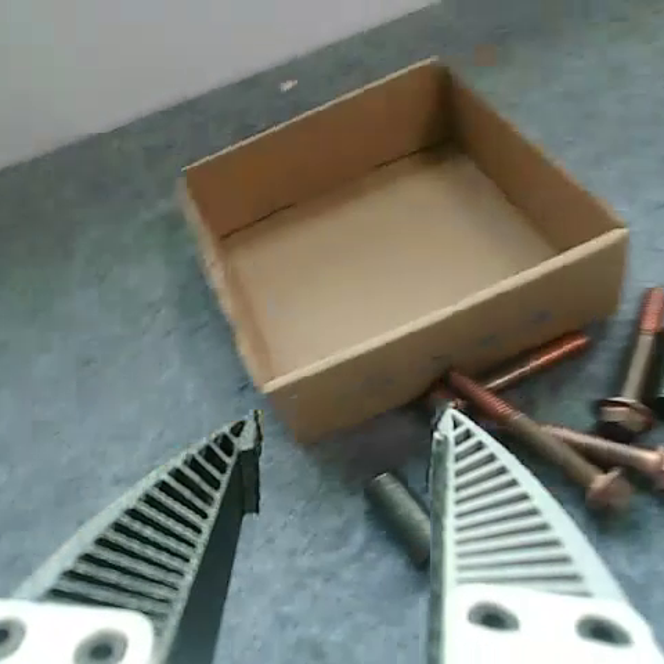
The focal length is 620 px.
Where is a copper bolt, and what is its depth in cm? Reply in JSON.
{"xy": [606, 490], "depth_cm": 21.8}
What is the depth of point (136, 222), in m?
0.394
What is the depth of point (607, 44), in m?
0.368
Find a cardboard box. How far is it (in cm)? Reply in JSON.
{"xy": [390, 238], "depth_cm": 32.4}
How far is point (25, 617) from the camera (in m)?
0.074
